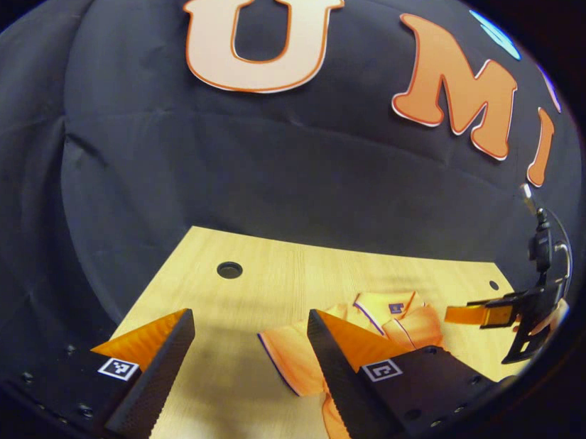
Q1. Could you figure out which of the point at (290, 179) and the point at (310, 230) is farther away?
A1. the point at (310, 230)

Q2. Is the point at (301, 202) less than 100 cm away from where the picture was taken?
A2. yes

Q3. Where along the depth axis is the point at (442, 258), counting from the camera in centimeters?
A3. around 56.3 cm

